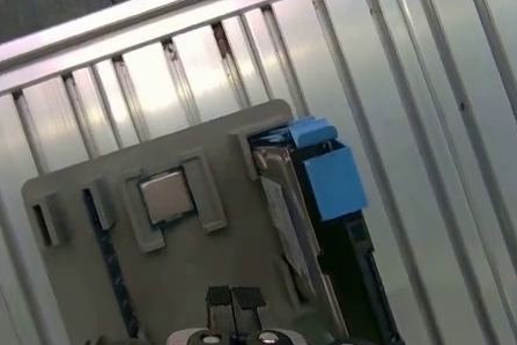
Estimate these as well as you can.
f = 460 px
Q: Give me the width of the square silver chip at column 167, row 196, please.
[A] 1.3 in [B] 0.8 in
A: A
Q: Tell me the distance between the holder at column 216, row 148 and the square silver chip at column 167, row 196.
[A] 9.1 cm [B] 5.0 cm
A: B
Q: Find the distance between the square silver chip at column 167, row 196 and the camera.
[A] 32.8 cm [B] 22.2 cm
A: A
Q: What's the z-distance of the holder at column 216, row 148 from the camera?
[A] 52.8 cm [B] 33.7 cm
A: B
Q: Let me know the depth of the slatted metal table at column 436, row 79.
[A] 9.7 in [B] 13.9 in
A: B
